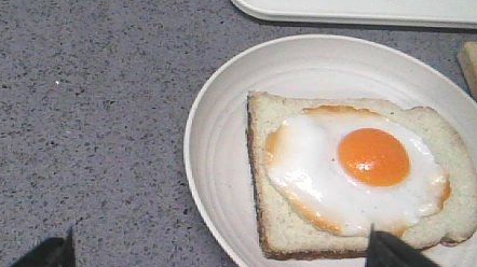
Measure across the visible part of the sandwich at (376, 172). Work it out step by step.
Actual size ≈ 13.5 cm
Opposite edges: (251, 176), (475, 169)
Size in the image = √((475 − 251)² + (176 − 169)²) = 224 px
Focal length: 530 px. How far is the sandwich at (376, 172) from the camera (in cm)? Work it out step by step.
Depth = focal length × actual size / size in the image = 530 × 13.5 / 224 = 31.9 cm
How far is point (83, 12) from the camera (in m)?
0.38
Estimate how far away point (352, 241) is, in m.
0.28
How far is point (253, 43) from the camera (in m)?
0.39
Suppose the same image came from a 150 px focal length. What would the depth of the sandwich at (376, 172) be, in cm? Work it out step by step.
Depth = focal length × actual size / size in the image = 150 × 13.5 / 224 = 9.0 cm
